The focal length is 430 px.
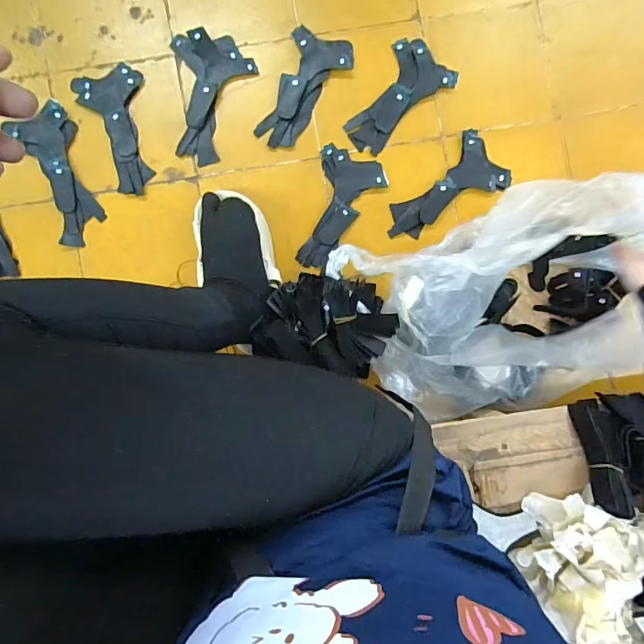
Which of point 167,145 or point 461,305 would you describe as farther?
point 167,145

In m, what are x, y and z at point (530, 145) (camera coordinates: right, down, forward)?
(0.335, -0.283, 0.687)

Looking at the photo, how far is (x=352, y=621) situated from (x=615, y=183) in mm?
446

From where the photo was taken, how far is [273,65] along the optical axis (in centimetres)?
66.8

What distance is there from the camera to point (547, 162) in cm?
68.5

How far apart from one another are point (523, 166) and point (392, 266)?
0.974 ft

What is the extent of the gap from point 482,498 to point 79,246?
26.03 inches

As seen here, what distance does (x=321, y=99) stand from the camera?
0.661m

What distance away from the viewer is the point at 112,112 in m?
0.633

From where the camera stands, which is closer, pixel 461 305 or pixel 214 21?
pixel 461 305

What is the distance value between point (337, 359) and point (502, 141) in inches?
17.46

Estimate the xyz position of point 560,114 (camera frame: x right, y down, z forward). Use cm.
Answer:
(38.2, -33.3, 68.6)

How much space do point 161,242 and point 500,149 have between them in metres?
0.551

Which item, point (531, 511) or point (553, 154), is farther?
point (553, 154)

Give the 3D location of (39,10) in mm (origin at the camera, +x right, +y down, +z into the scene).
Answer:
(-417, -459, 630)

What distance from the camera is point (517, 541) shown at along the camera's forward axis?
52.1 centimetres

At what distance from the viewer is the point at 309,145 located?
66.4cm

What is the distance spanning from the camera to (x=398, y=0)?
26.59 inches

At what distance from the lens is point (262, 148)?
0.659m

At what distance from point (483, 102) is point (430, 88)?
9.1 cm

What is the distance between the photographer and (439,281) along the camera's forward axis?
54.0cm

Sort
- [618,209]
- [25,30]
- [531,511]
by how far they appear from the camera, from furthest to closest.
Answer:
1. [25,30]
2. [531,511]
3. [618,209]

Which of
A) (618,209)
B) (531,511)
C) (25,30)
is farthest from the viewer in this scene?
(25,30)
